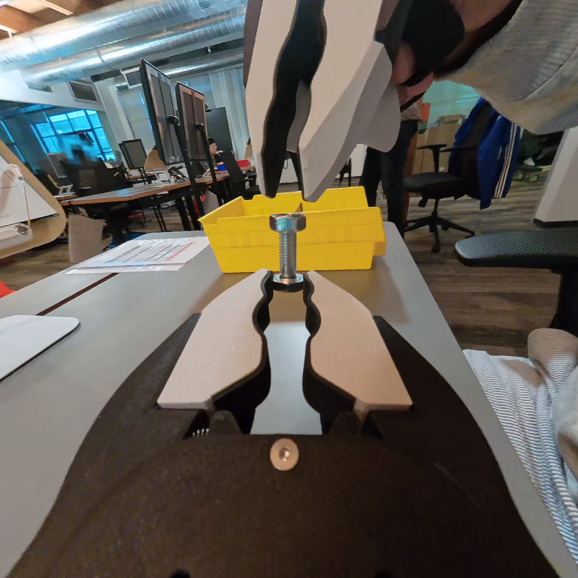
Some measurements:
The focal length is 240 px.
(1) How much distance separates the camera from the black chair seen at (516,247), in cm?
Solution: That's 32.6cm.
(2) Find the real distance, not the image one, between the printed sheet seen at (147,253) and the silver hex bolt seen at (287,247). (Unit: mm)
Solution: Just about 605mm.
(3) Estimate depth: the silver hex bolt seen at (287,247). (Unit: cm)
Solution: I'd estimate 12.2cm.
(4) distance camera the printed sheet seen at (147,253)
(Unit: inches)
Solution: Estimated at 23.9in.
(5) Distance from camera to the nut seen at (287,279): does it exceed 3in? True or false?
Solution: true
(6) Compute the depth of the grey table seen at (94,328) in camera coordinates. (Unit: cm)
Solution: I'd say 33.8cm.
